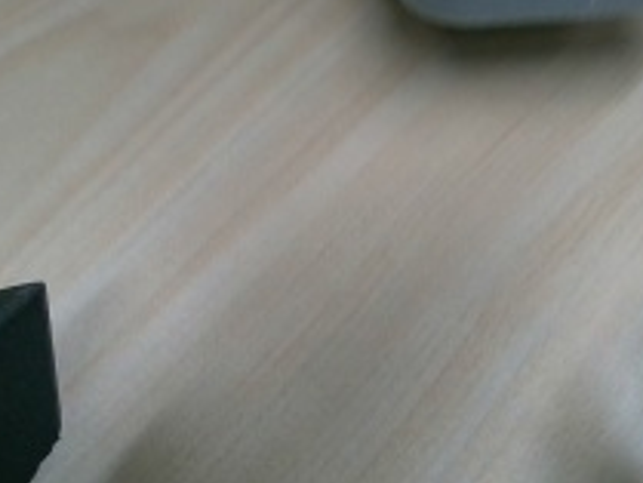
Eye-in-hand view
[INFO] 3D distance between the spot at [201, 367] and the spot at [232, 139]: 4.9 centimetres
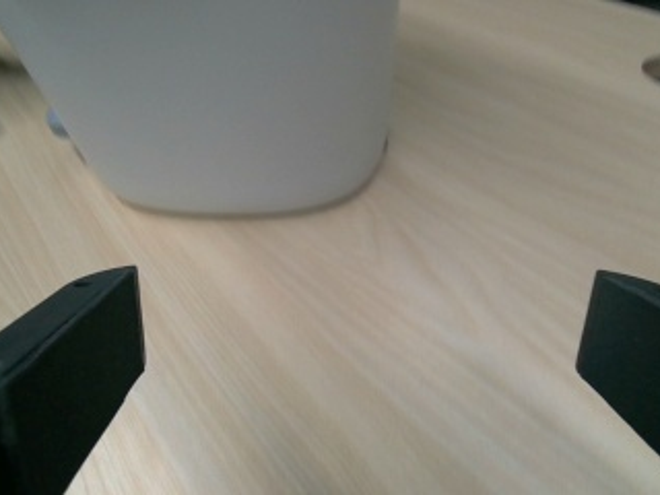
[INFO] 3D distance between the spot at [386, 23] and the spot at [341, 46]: 2.8 centimetres
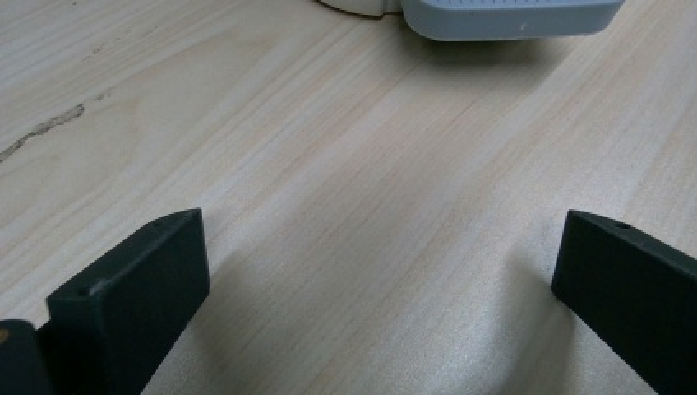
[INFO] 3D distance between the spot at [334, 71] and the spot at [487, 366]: 10.8 centimetres
